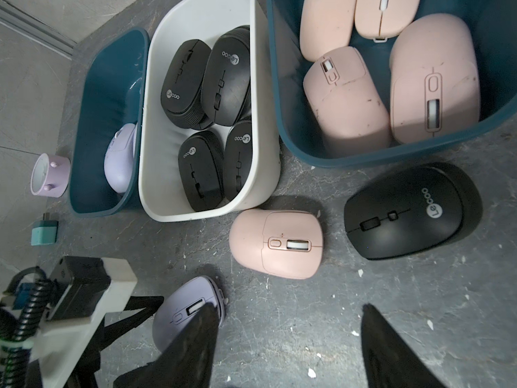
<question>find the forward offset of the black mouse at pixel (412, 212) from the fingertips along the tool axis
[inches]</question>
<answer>about 3.1 inches</answer>
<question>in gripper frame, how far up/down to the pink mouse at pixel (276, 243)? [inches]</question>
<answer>down: 2.0 inches</answer>
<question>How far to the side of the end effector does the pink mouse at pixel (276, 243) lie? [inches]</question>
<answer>left: 0.6 inches</answer>
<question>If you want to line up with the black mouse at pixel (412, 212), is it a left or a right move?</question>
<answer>right</answer>
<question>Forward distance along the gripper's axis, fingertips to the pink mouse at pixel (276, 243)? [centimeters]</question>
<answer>about 10.1 centimeters</answer>
